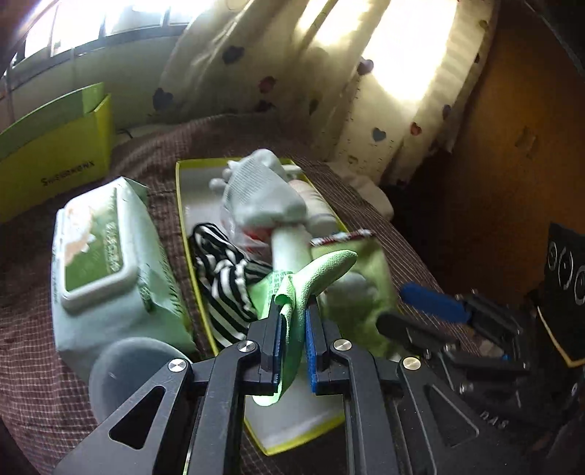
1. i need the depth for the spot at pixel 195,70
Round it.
Around 31 cm.
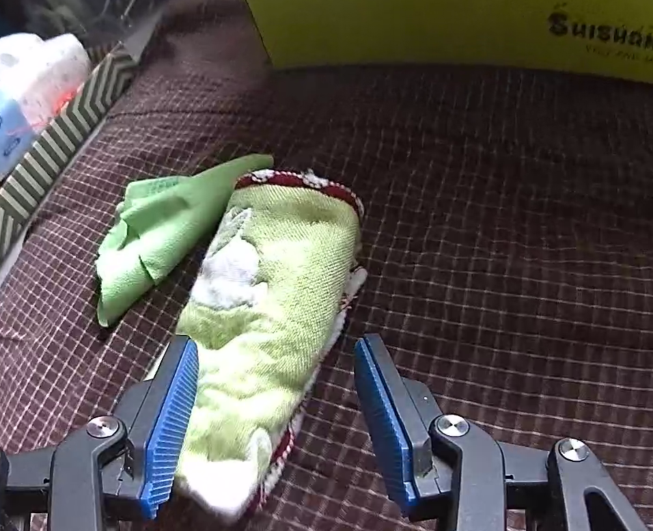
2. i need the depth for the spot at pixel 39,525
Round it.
Around 13 cm.
